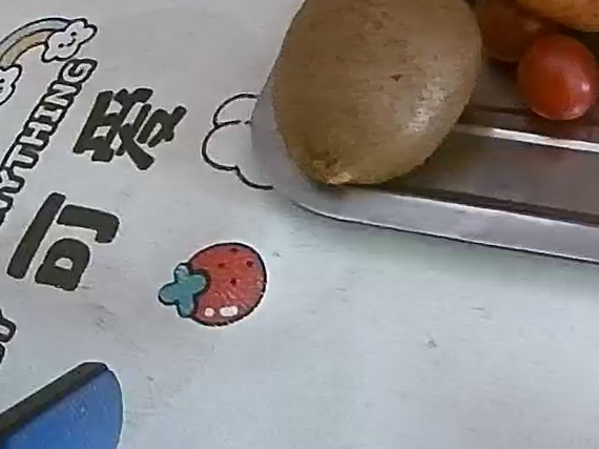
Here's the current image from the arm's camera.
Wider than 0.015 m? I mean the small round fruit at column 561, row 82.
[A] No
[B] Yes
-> [B]
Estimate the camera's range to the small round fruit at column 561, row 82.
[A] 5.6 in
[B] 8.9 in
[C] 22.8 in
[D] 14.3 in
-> [B]
